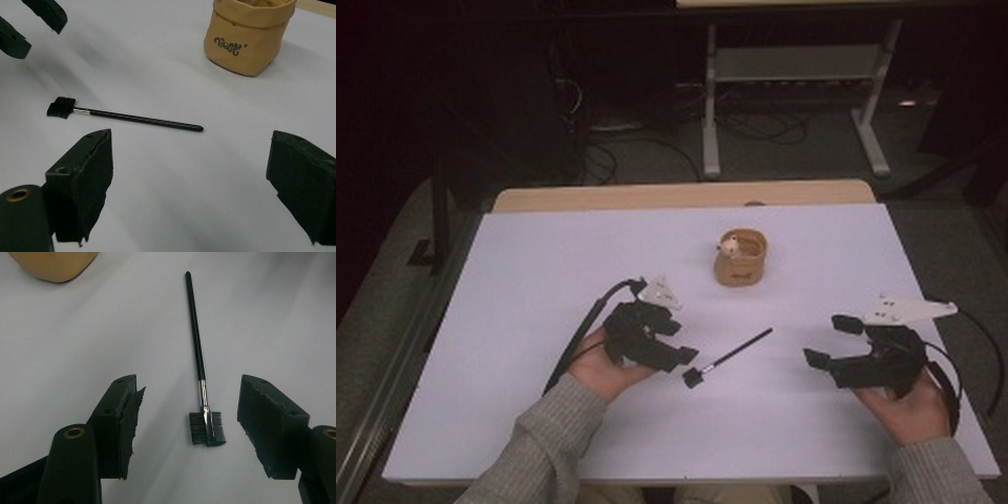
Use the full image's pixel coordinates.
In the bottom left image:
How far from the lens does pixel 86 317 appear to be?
0.196m

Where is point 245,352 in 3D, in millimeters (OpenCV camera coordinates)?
(65, -22, 192)

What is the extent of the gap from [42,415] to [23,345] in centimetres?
6.3

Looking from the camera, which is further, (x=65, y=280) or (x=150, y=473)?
(x=65, y=280)

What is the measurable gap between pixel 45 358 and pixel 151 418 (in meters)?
0.097

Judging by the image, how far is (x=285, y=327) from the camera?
206 millimetres

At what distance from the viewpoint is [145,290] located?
21.1 cm

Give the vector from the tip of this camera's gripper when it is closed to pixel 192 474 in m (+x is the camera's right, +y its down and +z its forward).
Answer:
(0.006, 0.059, 0.041)

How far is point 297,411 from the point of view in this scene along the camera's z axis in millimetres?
71

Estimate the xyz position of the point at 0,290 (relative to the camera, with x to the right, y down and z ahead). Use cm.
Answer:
(-15.0, -7.9, 20.2)

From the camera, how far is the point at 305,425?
69 mm

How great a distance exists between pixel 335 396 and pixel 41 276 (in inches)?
10.61

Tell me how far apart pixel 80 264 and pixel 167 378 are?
132 mm

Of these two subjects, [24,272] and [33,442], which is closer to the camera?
[33,442]

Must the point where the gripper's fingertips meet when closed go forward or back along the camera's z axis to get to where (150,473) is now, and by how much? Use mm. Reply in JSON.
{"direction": "forward", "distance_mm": 40}

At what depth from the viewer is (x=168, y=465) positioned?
0.155 m

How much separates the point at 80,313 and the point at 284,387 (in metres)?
0.183

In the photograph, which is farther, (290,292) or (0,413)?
(290,292)

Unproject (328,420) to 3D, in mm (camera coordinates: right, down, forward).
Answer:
(125, 33, 174)

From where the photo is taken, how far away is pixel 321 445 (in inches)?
2.44

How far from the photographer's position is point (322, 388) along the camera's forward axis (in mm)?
184

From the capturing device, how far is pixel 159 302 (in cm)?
20.7

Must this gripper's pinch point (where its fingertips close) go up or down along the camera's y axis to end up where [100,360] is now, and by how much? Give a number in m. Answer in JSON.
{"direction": "up", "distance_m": 0.020}

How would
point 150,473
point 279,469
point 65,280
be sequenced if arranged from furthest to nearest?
point 65,280 → point 150,473 → point 279,469

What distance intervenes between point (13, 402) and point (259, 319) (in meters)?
0.214

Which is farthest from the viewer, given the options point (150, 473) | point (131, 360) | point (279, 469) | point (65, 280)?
point (65, 280)

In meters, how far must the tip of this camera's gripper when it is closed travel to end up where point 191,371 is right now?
0.071
